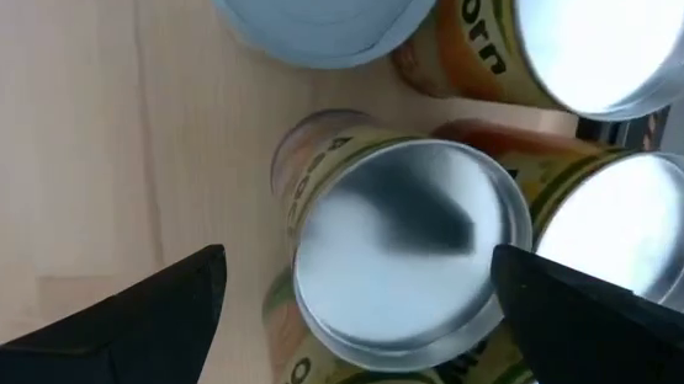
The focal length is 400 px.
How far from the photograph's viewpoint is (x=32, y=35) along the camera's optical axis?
7.81 inches

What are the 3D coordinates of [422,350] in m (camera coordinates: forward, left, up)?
(0.130, -0.026, -0.051)

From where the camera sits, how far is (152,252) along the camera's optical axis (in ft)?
0.798

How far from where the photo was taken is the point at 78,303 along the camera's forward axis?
0.242m

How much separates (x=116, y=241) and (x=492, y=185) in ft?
0.717

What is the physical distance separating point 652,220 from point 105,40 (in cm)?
25.8

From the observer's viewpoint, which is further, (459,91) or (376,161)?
(459,91)

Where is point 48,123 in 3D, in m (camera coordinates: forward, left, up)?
(0.211, 0.161, 0.038)

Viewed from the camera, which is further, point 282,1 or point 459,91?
point 459,91

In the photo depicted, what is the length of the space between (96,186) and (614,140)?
32.9cm

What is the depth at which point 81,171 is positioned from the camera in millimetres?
222

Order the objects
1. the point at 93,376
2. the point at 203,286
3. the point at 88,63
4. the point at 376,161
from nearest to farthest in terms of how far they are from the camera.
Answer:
the point at 93,376, the point at 203,286, the point at 376,161, the point at 88,63

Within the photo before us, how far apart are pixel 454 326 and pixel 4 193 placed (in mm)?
246

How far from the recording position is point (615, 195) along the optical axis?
132mm

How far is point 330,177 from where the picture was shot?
0.110 metres

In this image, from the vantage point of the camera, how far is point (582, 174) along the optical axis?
0.425 feet

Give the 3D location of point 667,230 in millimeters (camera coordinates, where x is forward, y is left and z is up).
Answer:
(142, -113, -13)

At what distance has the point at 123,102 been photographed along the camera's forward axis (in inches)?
8.53

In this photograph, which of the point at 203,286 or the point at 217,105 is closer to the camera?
the point at 203,286

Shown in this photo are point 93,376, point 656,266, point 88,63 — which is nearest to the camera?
point 93,376

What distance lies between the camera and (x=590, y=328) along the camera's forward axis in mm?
74

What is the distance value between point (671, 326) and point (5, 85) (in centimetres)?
27.9

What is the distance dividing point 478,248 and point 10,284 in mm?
266
